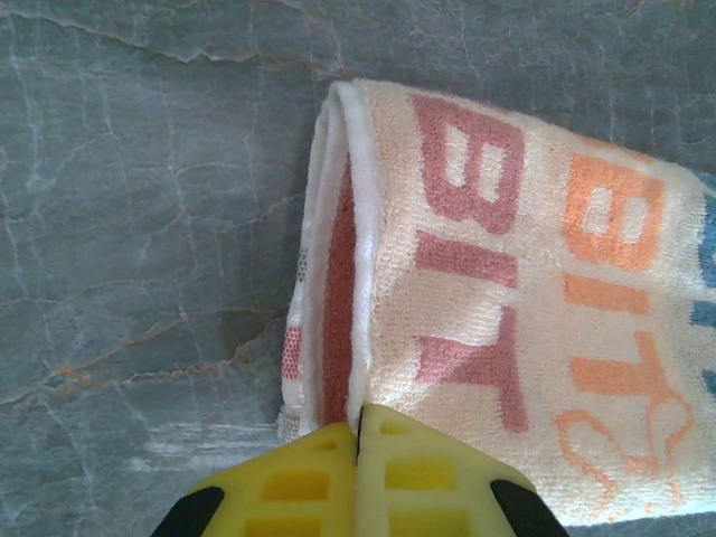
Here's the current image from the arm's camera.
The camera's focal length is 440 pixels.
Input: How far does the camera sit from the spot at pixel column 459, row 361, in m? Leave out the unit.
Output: 0.108
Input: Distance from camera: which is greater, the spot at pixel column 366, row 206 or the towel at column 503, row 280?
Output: towel at column 503, row 280
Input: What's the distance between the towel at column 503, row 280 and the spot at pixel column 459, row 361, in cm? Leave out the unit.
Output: 2.9
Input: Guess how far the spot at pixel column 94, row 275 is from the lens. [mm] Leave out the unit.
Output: 127
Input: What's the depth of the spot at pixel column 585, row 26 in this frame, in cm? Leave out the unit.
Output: 16.8
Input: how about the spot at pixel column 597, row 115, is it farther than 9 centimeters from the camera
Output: Yes
